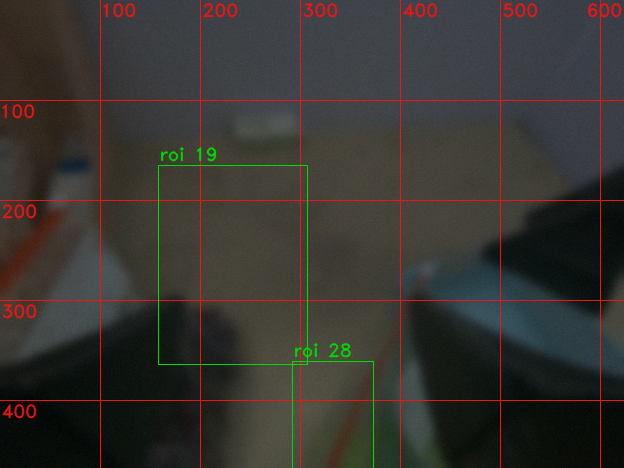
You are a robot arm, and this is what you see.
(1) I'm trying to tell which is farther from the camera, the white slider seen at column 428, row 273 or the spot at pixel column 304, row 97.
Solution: The spot at pixel column 304, row 97
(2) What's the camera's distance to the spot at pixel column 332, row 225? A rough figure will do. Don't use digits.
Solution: Fifty-eight centimetres
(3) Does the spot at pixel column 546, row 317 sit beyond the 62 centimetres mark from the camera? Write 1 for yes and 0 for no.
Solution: 0
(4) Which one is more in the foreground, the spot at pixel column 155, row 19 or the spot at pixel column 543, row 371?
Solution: The spot at pixel column 543, row 371
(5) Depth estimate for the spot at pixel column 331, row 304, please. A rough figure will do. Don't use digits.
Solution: Fifty centimetres
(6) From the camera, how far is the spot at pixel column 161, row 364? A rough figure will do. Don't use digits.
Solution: Twelve centimetres
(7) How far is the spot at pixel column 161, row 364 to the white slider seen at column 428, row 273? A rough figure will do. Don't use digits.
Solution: Thirty-eight centimetres
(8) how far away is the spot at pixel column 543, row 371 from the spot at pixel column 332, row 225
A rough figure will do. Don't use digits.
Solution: Fifty centimetres
